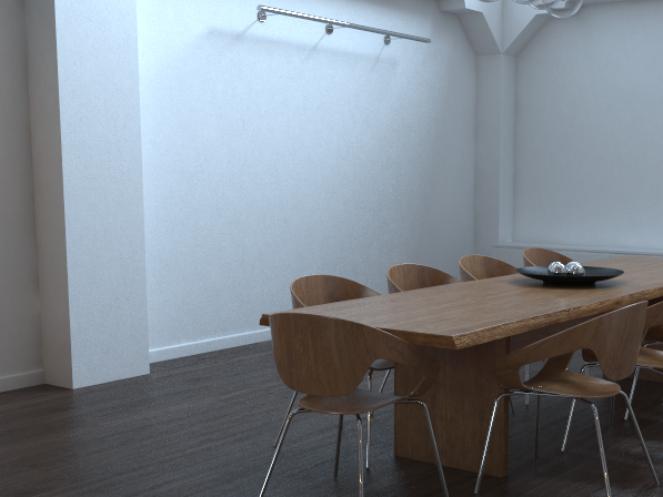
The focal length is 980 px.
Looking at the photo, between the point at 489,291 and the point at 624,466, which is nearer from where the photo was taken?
the point at 624,466

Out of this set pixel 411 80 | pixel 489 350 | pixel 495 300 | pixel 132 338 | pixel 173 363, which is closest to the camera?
pixel 489 350

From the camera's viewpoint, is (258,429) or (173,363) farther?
(173,363)

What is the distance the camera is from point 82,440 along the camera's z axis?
16.5 feet

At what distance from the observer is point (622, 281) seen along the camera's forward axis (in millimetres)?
5379

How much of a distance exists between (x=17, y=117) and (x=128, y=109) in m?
0.67

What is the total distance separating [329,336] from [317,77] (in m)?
5.07

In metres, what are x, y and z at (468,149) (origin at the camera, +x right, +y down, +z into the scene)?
(1.41, -1.03, 10.19)

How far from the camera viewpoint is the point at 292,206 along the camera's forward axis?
26.8ft

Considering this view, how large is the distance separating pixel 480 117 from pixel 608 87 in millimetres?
1343

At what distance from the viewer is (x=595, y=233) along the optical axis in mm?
9784

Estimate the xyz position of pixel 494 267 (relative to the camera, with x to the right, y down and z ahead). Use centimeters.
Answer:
(105, 12, 628)

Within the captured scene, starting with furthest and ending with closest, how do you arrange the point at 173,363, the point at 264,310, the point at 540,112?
the point at 540,112 > the point at 264,310 > the point at 173,363

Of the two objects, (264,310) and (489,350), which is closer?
(489,350)

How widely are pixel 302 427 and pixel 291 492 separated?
1.07 m

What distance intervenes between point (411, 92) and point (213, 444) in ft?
17.2

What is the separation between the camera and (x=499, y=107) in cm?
1008

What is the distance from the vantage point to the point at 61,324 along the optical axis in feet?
20.6

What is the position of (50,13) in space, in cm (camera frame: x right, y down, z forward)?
(-165, -138, 611)

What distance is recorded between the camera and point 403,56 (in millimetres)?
9251

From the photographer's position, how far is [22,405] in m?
5.83

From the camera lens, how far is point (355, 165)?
8787mm

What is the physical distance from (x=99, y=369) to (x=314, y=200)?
8.75 ft
